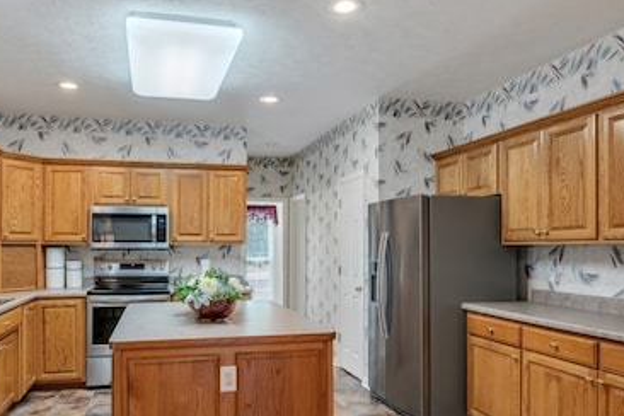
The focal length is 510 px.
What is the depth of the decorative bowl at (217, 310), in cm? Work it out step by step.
Endpoints: (192, 310), (235, 306)
Physical size ≈ 24.1 cm
Size in pixels = √((235 - 192)² + (310 - 306)²) = 43 px
Depth = focal length × physical size / size in pixels = 510 × 24.1 / 43 = 285.8 cm
